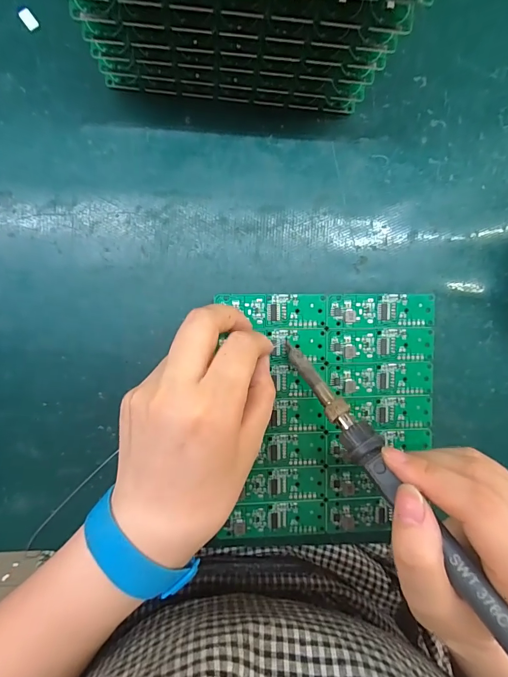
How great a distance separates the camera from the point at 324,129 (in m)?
0.231

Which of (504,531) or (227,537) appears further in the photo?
(227,537)

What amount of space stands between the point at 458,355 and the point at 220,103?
8.79 inches

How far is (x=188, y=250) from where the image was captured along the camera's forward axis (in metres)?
0.230

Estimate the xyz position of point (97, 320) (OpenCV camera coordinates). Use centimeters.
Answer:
(-9.7, -1.1, 22.9)

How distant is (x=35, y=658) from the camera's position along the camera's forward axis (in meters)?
0.186

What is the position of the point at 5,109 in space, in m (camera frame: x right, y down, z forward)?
(-0.146, -0.135, 0.217)

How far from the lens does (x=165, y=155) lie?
225 mm

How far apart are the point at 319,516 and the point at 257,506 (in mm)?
40

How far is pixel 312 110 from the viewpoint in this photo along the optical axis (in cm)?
22.9

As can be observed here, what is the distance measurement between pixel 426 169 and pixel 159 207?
0.172 meters

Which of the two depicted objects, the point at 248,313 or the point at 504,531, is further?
the point at 248,313

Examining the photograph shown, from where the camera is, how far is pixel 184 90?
0.219 metres

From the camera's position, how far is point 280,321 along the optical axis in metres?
0.225

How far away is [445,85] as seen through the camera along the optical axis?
23.5cm

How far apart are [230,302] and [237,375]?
7.0cm

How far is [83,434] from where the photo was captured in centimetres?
23.1

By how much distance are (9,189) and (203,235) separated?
11.7 cm

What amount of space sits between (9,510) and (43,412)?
0.065 meters

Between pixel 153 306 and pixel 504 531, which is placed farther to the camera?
pixel 153 306

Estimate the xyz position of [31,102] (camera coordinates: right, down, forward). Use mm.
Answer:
(-131, -139, 217)
